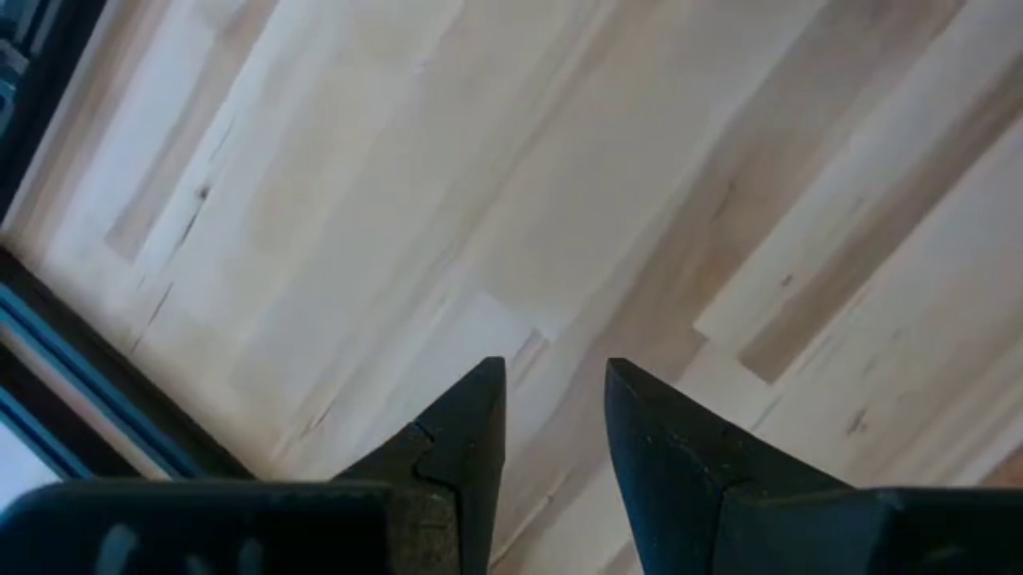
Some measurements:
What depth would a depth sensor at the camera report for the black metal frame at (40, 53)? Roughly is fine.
about 29 cm
